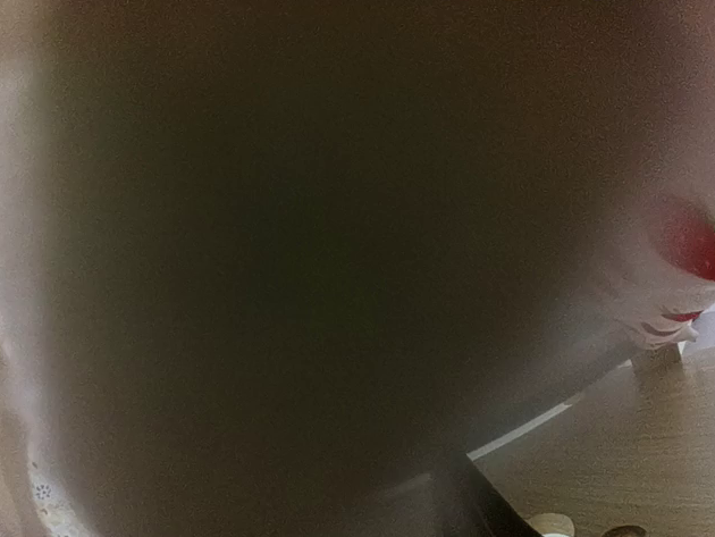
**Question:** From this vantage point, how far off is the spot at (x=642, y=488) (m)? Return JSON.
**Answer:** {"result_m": 0.120}

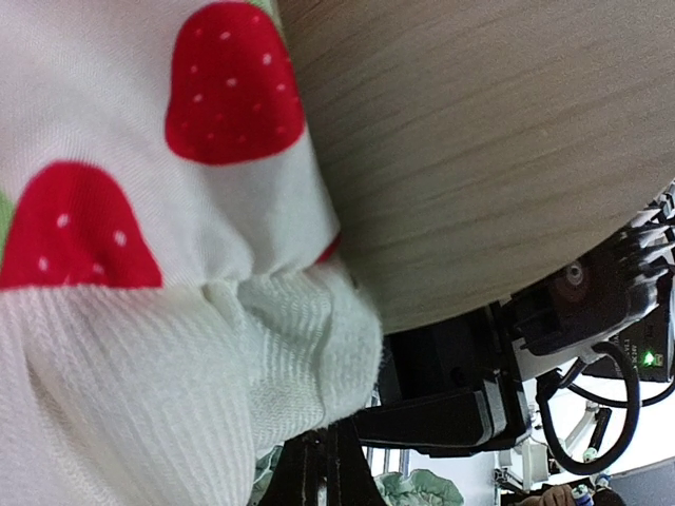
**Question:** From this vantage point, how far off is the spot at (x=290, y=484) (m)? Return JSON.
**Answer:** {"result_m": 0.062}

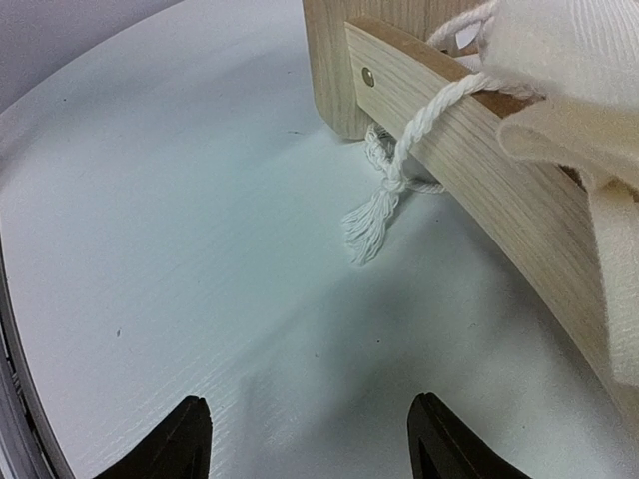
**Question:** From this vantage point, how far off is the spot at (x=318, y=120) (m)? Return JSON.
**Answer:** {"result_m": 0.212}

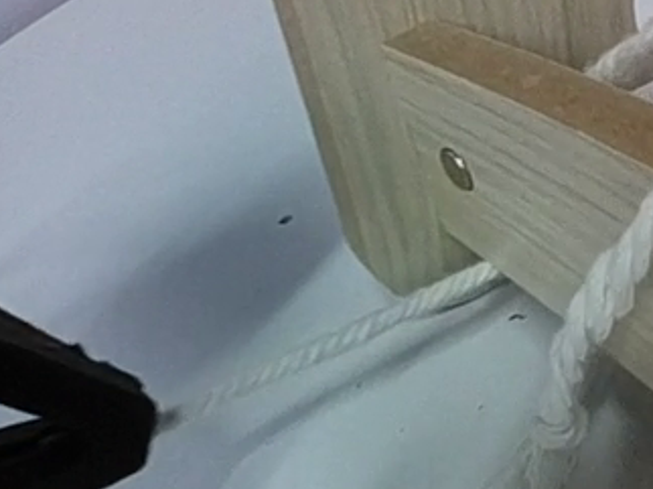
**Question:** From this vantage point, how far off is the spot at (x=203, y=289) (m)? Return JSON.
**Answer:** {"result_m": 0.208}

